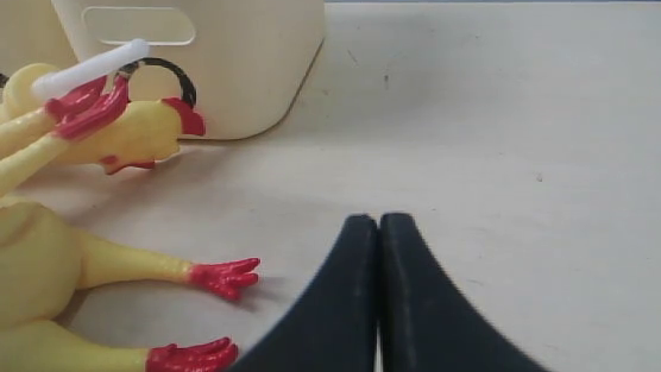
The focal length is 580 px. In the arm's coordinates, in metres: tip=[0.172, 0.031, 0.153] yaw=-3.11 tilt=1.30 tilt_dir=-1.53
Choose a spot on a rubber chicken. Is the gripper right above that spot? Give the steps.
Rubber chicken: pixel (51, 260)
Spot straight below the gripper: below the image
Gap right in the image ~ -0.174 m
Gap up in the image ~ 0.124 m
Image right, in the arm's axes = (cos(yaw), sin(yaw)) = (cos(-3.11), sin(-3.11)) = (-1.000, -0.032)
Image up, in the arm's axes = (-sin(yaw), cos(yaw)) = (0.032, -1.000)
Move = gap right * image right + gap up * image up = -0.174 * (-1.000, -0.032) + 0.124 * (0.032, -1.000) = (0.178, -0.118) m
Target = tip + move = (0.172, 0.031) + (0.178, -0.118) = (0.350, -0.087) m
Distance to move = sqrt(0.178**2 + (-0.118)**2) = 0.214 m
Lined up (within 0.02 m)? 0.214 >= 0.02, so no
